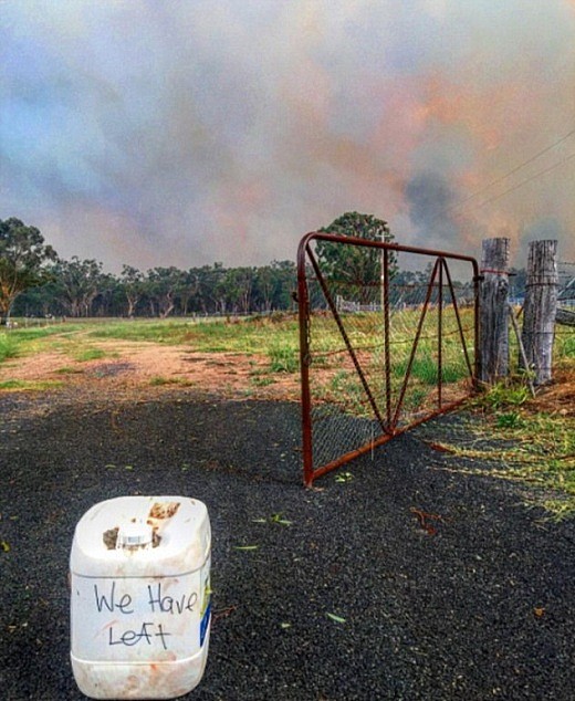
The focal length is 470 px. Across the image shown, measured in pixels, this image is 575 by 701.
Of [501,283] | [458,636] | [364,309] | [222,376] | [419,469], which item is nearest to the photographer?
[458,636]

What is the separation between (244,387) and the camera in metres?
6.84

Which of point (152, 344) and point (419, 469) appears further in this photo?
point (152, 344)

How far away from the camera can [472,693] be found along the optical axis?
4.63 ft

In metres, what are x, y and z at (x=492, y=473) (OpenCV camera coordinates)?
(1.38, 0.83, 3.16)

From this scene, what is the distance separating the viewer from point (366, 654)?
1.58 m

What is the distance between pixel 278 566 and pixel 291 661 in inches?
22.6

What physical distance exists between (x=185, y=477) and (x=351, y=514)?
49.2 inches

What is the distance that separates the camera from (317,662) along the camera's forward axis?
1547 millimetres

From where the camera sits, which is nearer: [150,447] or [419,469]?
[419,469]

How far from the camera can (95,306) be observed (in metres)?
68.0

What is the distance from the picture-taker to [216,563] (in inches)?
85.5

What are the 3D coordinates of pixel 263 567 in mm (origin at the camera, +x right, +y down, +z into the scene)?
(-107, 978, 2117)

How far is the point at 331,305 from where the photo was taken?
3146mm

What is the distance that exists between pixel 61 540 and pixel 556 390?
4.60 meters

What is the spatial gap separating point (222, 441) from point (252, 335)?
13.7 m

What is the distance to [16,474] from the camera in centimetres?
339

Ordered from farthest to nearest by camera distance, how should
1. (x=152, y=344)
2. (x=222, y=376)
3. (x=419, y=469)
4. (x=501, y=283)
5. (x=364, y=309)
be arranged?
1. (x=152, y=344)
2. (x=222, y=376)
3. (x=501, y=283)
4. (x=364, y=309)
5. (x=419, y=469)

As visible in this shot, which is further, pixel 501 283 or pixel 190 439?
pixel 501 283

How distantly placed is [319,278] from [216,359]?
7925 millimetres

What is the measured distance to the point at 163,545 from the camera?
1306mm

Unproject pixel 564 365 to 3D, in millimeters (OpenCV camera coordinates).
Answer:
(3097, 167, 5262)

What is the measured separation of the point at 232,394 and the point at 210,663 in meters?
4.83
